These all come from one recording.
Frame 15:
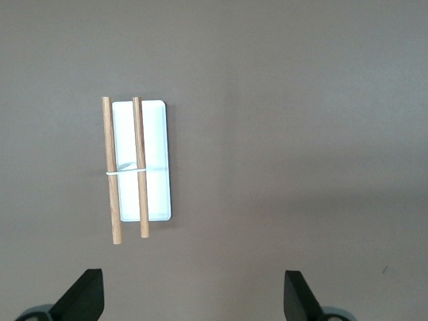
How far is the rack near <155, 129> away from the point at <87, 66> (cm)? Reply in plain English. Straight-line distance, the rack near <155, 129> to the point at <87, 66>: 18.1 cm.
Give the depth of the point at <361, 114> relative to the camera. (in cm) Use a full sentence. In camera coordinates, the point at <361, 114> has a depth of 60.9 cm.
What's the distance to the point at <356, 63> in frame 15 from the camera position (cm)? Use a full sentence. The estimated depth of the point at <356, 63> in frame 15 from the camera is 60.1 cm.
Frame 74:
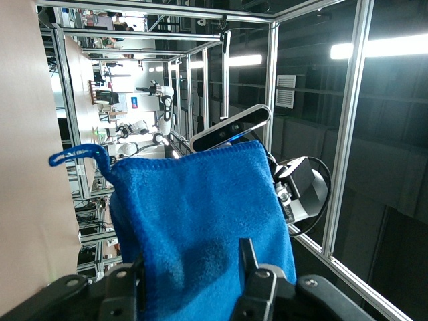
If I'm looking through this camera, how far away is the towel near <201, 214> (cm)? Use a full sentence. Along the camera's viewing axis, the towel near <201, 214> is 18.4 cm out.
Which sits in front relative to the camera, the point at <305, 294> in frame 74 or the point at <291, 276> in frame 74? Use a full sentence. In the depth comparison of the point at <305, 294> in frame 74 and the point at <291, 276> in frame 74, the closer one is the point at <305, 294> in frame 74.
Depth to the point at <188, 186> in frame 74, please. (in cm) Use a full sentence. The point at <188, 186> in frame 74 has a depth from the camera of 18.9 cm.
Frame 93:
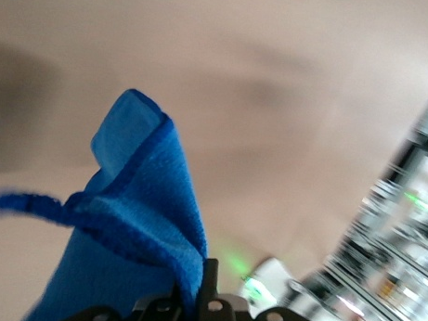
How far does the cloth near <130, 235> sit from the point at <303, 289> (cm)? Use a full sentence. The vector from the point at <303, 289> to the cloth near <130, 235> has a length of 105.3 cm.
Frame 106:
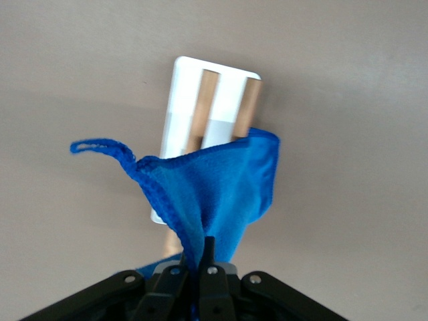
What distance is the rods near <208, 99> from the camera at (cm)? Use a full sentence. The rods near <208, 99> are at a depth of 20.9 cm.
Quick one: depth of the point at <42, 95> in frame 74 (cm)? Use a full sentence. Seen from the camera, the point at <42, 95> in frame 74 lies at a depth of 101.5 cm.
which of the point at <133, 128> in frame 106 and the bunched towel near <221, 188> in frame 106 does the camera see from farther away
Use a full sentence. Comparing how far the point at <133, 128> in frame 106 and the bunched towel near <221, 188> in frame 106 are from the camera, the farther is the point at <133, 128> in frame 106.
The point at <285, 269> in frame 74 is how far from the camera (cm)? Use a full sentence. The distance between the lens and the point at <285, 269> in frame 74 is 18.6 cm.
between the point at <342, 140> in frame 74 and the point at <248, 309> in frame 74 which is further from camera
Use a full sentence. In terms of distance to the camera, between the point at <342, 140> in frame 74 and the point at <248, 309> in frame 74 the larger belongs to the point at <342, 140> in frame 74.
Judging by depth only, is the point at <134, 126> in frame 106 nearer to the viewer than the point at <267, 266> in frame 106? yes
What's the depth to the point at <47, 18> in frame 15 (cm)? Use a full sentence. From where the picture was taken, the point at <47, 18> in frame 15 is about 59.9 cm away.
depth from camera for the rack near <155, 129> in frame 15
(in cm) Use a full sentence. The estimated depth of the rack near <155, 129> in frame 15 from the camera is 60.6 cm.
